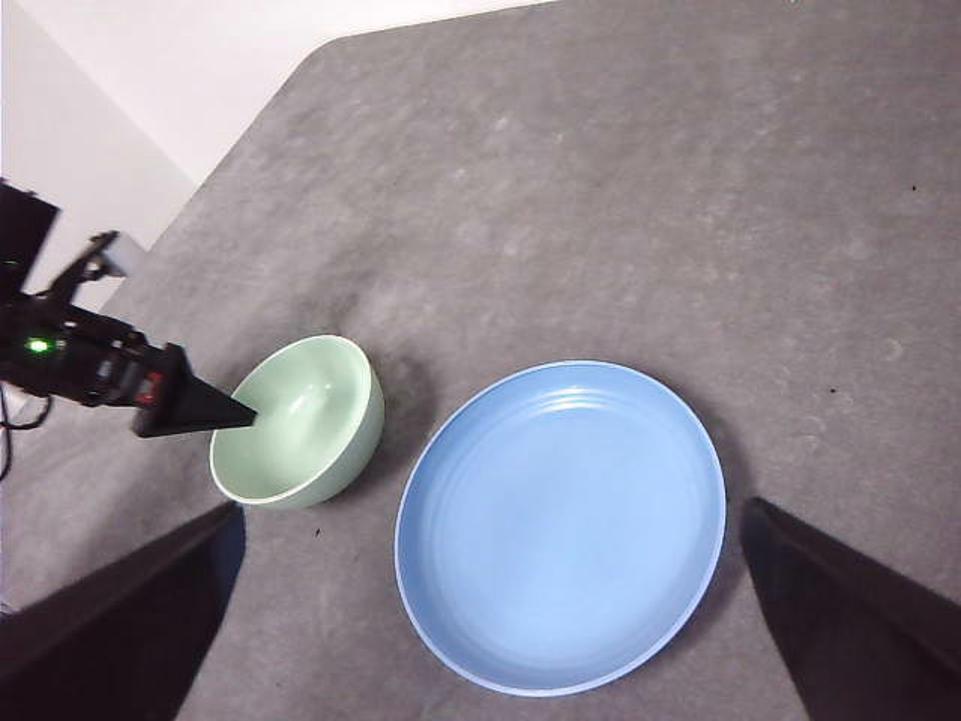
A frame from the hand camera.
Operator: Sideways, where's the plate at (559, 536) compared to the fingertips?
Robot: Right by 0.039 metres
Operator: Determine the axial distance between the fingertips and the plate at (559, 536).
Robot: Approximately 0.230 metres
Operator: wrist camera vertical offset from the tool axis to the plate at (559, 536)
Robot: Down by 0.171 metres
